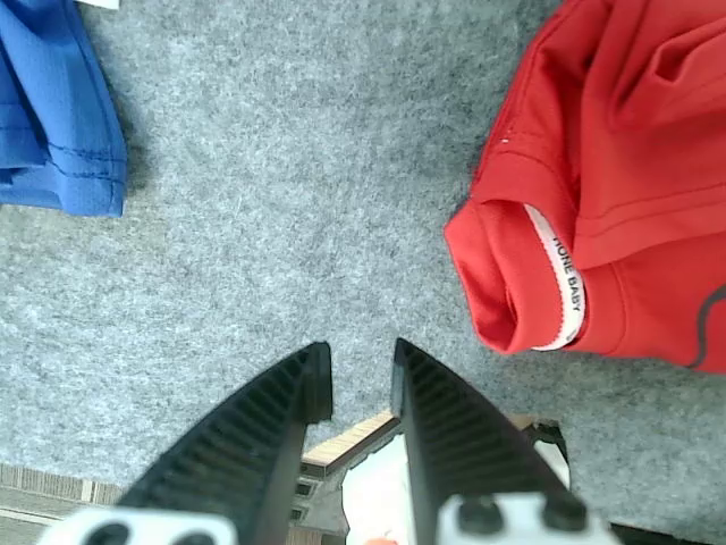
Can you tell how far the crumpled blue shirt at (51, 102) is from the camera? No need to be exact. Roughly 11 centimetres.
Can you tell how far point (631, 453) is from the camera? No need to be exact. Roughly 22 centimetres.
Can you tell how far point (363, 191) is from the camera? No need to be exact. Roughly 15 centimetres.
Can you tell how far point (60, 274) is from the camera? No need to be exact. Roughly 15 centimetres.
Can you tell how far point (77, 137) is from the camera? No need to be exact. Roughly 12 centimetres.
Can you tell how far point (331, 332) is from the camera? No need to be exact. Roughly 17 centimetres.
